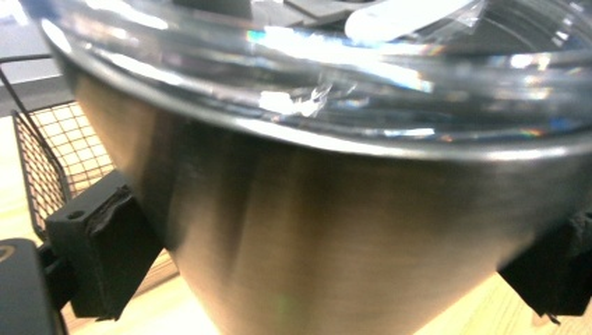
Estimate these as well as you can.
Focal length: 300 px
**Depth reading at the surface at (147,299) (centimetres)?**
22.9 cm

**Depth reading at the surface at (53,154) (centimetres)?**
31.9 cm

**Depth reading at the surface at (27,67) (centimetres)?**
128.1 cm

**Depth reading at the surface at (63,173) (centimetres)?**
30.7 cm

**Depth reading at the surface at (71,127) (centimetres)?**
36.4 cm

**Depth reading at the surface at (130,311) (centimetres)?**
22.2 cm

